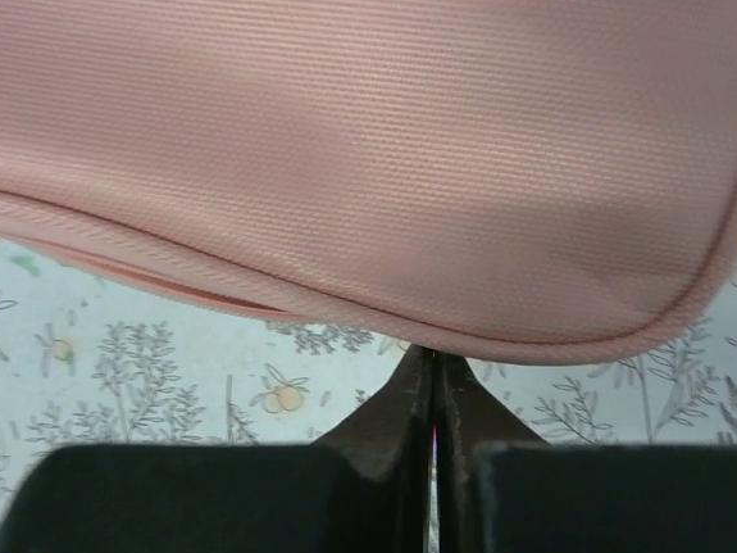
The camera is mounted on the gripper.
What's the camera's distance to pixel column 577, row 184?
About 10.1cm from the camera.
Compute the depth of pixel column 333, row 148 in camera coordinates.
Maybe 11.1cm.
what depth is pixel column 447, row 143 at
Roughly 10.5cm from the viewpoint.
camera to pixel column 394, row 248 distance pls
That's 11.2cm.
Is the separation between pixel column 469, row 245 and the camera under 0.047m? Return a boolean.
false
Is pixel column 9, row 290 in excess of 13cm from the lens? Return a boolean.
true
